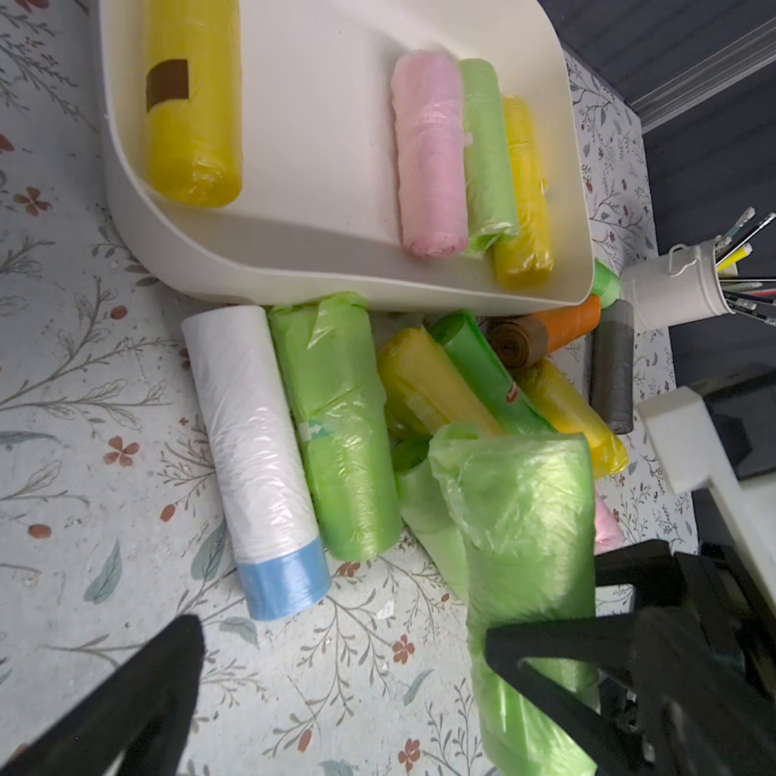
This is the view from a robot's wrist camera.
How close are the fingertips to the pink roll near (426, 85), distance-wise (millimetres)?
336mm
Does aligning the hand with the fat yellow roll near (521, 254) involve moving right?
Yep
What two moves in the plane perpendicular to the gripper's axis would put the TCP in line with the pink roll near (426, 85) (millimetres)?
Right 9mm, then up 129mm
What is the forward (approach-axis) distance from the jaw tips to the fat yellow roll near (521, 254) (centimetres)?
33.0cm
